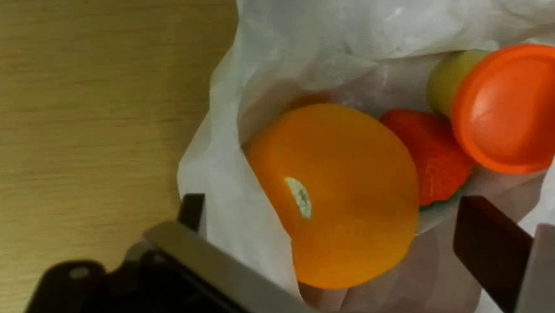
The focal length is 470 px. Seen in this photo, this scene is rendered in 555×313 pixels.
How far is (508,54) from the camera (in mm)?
184

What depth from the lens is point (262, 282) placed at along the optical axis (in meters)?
0.096

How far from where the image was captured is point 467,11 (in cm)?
20.9

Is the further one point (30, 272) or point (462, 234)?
point (30, 272)

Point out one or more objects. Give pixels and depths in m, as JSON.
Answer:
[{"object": "orange plush toy", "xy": [345, 192], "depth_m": 0.187}, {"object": "yellow container", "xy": [517, 107], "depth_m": 0.192}, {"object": "strawberry plush toy", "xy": [428, 154], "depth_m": 0.214}]

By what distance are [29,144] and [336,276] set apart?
0.564 feet

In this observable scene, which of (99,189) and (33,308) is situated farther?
(99,189)

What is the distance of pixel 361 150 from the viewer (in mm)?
190

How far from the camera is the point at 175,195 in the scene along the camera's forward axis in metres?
0.254

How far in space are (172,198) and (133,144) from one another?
0.119 feet

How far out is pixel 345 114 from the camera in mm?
199

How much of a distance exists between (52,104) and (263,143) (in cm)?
11.9

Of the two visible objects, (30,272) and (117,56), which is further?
(30,272)

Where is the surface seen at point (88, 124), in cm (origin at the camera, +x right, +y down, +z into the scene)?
(-9.9, -1.7, 23.9)

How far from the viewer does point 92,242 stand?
0.261 meters

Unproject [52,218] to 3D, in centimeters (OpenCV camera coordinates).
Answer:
(-12.6, 3.5, 25.5)

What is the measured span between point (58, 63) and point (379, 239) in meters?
0.175

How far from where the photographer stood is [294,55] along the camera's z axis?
201mm
